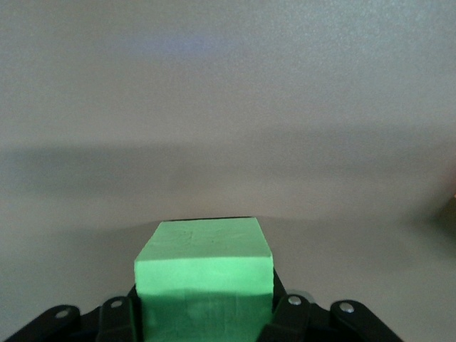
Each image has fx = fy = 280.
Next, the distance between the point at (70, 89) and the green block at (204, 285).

0.130 m

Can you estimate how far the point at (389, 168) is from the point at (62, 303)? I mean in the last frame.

0.241 m

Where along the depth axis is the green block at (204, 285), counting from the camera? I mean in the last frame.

0.113 m

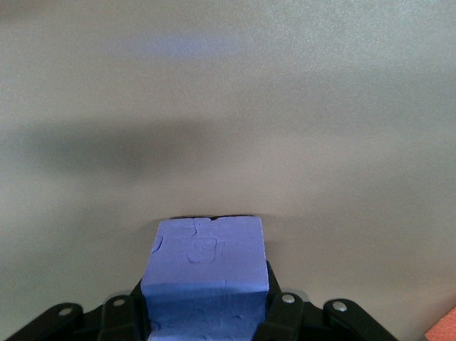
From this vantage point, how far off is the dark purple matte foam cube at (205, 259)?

0.131 m

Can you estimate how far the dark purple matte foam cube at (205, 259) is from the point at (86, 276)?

0.111 m

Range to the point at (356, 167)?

0.164 m

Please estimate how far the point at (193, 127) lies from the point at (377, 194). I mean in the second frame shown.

0.119 m

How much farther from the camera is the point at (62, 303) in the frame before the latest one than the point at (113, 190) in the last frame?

0.027 m

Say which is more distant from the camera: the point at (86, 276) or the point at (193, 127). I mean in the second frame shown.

The point at (86, 276)

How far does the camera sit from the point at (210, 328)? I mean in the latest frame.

0.120 m

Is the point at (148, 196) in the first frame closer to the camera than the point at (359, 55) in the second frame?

No

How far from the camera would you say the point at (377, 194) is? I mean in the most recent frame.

0.170 m

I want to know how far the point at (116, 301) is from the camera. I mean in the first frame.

0.113 m

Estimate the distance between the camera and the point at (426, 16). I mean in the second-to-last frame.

0.146 m

